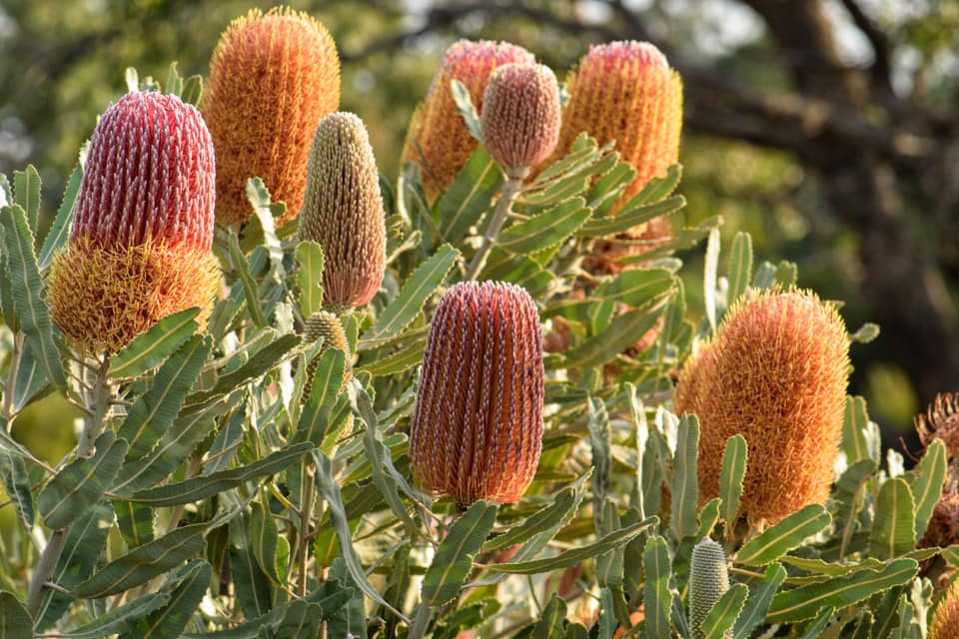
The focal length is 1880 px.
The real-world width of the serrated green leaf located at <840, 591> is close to 1.6 cm.
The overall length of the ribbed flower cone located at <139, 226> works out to 12.2 cm.
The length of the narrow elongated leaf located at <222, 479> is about 8.5 cm.
